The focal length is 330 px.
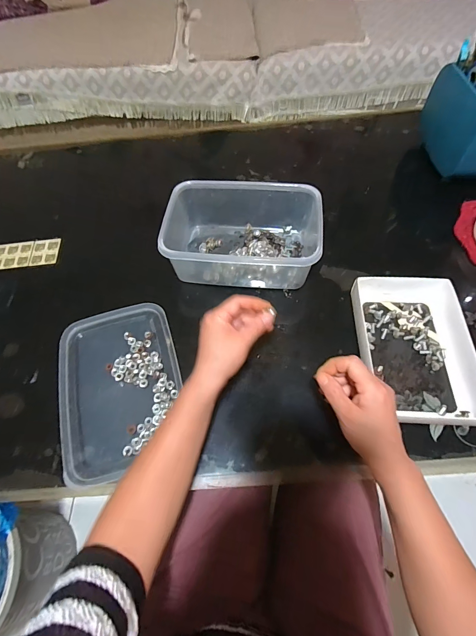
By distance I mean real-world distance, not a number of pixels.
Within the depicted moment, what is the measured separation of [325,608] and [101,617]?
0.988 ft

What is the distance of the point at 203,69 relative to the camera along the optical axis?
1021mm

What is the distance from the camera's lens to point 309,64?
1.023 meters

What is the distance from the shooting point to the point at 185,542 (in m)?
0.422

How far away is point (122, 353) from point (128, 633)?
31.1cm

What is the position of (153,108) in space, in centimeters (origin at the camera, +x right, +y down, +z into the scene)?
(-28.8, -70.7, 109.8)

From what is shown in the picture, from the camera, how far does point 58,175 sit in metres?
0.676

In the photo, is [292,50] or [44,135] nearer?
[292,50]

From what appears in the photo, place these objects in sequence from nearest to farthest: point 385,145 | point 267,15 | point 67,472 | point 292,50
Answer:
point 67,472 → point 385,145 → point 292,50 → point 267,15

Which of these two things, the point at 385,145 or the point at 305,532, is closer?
the point at 305,532

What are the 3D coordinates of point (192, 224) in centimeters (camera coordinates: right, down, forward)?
(-8.5, -17.3, 60.4)

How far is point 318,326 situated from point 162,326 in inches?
9.46

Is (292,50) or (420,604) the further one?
(292,50)

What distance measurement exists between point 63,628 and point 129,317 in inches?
14.30

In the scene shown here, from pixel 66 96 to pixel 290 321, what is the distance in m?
1.108

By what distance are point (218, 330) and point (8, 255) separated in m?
0.464

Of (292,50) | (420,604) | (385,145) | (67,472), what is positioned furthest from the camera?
(292,50)

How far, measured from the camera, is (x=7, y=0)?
1.145 meters

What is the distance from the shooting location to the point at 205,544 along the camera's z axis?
0.421 meters

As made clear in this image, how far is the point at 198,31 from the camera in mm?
1106

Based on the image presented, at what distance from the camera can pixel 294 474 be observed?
1.345ft

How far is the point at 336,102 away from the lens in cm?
110.7

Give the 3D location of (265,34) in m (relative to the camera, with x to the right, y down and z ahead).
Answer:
(0.092, -0.962, 1.117)
